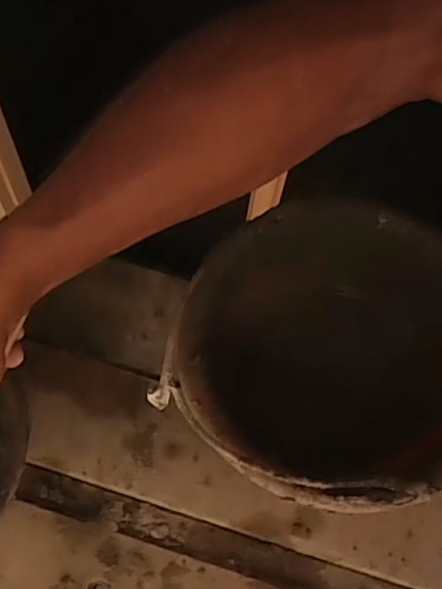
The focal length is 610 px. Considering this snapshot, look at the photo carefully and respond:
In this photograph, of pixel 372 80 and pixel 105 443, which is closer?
pixel 372 80

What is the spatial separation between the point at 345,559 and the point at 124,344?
0.295 m

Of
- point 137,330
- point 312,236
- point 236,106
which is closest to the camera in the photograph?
point 236,106

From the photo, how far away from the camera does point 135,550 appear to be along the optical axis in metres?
0.521

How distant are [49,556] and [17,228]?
1.204 feet

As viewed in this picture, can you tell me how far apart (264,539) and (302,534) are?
0.036 meters

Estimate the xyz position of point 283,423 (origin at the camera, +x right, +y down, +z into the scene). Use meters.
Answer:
(0.061, 0.127, 0.588)

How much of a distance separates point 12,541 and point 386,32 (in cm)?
48.9

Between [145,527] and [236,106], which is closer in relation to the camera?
[236,106]

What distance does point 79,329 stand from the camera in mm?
601

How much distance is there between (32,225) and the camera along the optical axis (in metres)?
0.289

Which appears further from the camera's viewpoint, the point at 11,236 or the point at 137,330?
the point at 137,330

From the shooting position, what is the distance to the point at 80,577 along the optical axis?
0.505 metres

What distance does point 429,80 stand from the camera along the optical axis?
278 mm

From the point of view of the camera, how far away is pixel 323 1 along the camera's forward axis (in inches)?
10.90

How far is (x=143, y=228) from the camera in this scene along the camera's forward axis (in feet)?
1.014

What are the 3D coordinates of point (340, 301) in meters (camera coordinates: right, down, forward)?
(0.113, 0.008, 0.582)

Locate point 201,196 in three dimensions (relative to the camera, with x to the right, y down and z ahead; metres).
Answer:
(-0.010, -0.047, 0.304)

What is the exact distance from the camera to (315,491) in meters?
0.403

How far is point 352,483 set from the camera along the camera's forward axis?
40.4cm

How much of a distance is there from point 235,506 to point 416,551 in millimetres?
169

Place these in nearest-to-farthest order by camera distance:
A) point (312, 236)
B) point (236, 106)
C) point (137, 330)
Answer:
point (236, 106) < point (312, 236) < point (137, 330)
